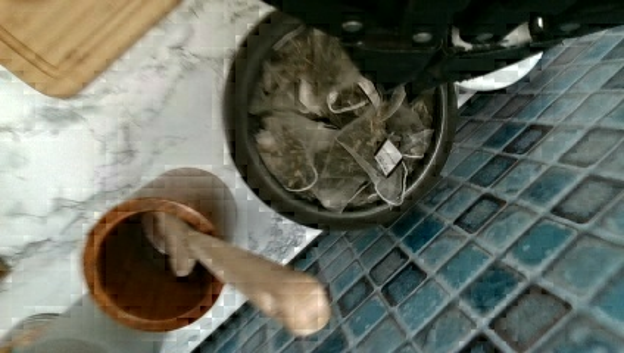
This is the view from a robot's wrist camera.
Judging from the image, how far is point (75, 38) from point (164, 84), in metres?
0.077
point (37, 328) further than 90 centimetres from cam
No.
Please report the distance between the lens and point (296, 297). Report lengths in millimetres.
143
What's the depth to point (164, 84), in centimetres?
41.1
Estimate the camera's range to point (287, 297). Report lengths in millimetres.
144
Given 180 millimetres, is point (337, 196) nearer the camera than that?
No.
